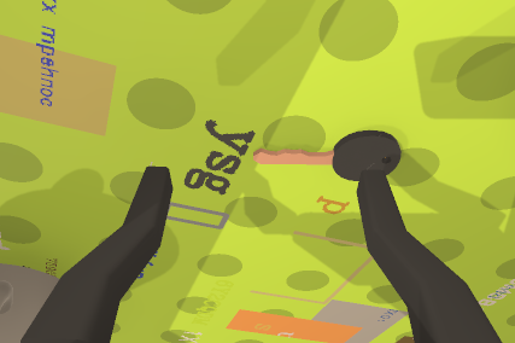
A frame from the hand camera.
Q1. The gripper needs to line up with the key; what side-to-side move does that take? Round it.
A1. right 3 cm

Q2. Sideways move to line up with the point at (218, 187), please. Round it.
A2. left 2 cm

Q3. How far does the TCP still need to travel forward to reach the level of the point at (218, 187)? Round it.
A3. approximately 3 cm

Q4. In this picture, how far from the camera is the key? Round it.
A4. approximately 17 cm

